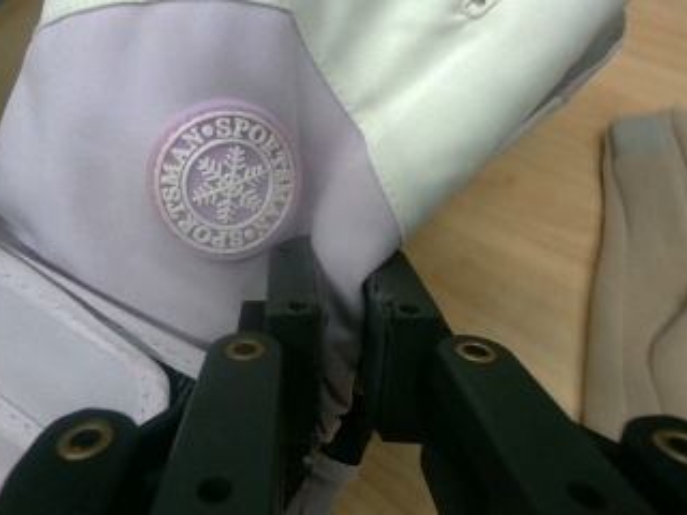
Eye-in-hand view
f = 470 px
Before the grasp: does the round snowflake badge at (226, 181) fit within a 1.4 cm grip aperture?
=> No.
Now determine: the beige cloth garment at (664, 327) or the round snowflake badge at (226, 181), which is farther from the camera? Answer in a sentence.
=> In this photo, of the beige cloth garment at (664, 327) and the round snowflake badge at (226, 181), the more distant one is the beige cloth garment.
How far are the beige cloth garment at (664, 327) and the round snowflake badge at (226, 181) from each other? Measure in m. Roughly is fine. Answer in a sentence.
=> The 3D distance between the beige cloth garment at (664, 327) and the round snowflake badge at (226, 181) comes to 0.17 m.
